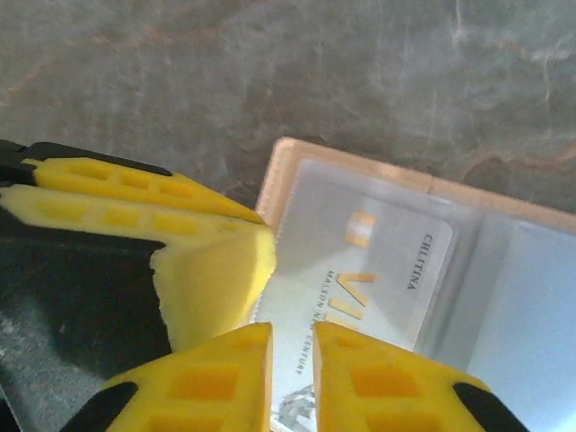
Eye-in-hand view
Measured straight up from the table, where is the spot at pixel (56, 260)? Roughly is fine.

Its height is 9cm.

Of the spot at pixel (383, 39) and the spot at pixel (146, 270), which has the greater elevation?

The spot at pixel (146, 270) is higher.

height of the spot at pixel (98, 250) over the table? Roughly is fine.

Its height is 9cm.

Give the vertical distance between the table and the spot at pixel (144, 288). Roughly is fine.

Its height is 8cm.

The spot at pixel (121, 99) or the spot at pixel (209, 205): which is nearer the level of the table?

The spot at pixel (121, 99) is lower.

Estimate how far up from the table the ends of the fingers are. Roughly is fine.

The drop is 5cm.

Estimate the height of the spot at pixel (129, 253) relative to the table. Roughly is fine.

It's 8cm up.

